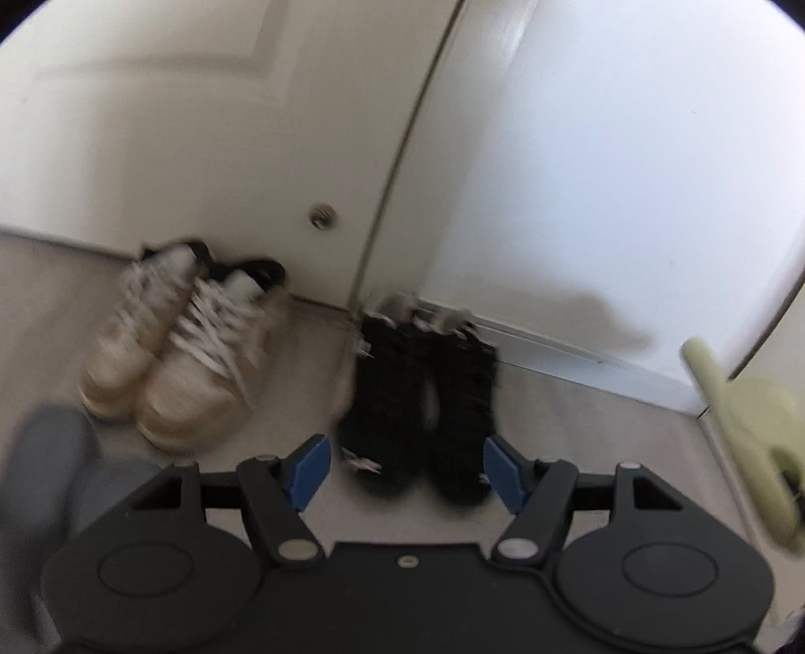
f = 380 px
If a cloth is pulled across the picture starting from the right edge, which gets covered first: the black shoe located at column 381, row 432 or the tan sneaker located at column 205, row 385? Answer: the black shoe
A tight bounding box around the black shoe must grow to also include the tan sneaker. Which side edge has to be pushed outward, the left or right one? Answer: left
